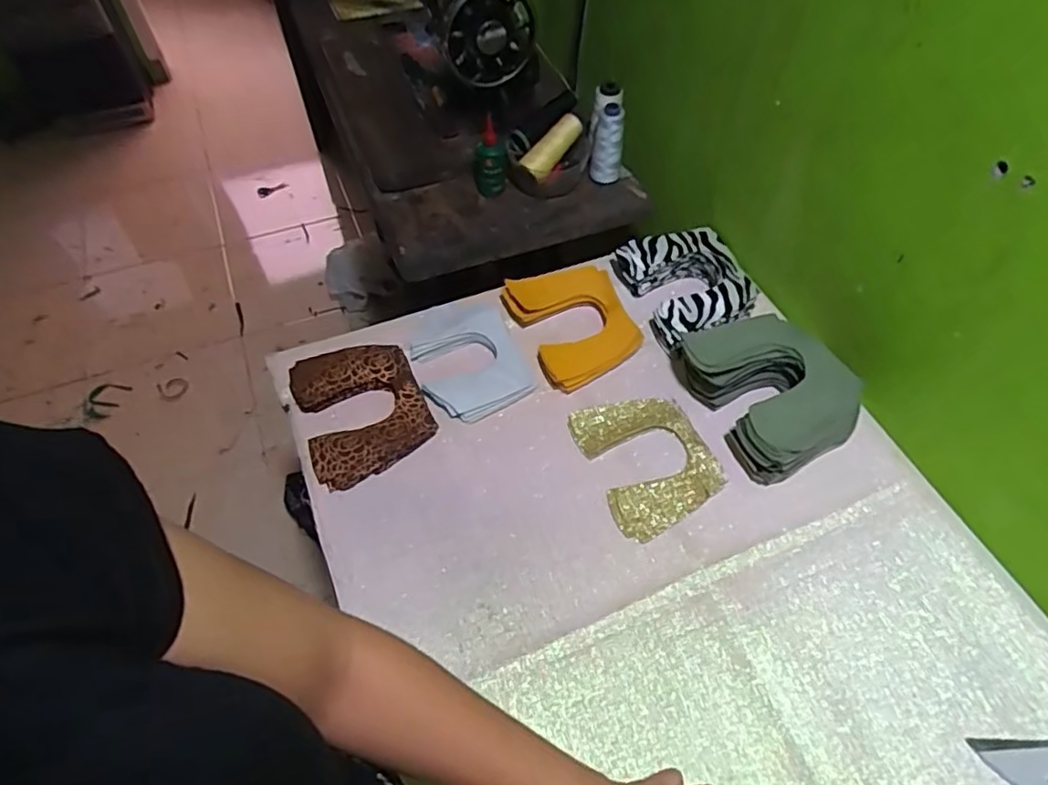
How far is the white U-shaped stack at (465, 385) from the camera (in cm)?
73.2
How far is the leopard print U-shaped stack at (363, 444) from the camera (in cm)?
69.8
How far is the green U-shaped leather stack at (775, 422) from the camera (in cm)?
68.4
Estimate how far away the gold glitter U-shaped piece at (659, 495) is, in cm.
66.9
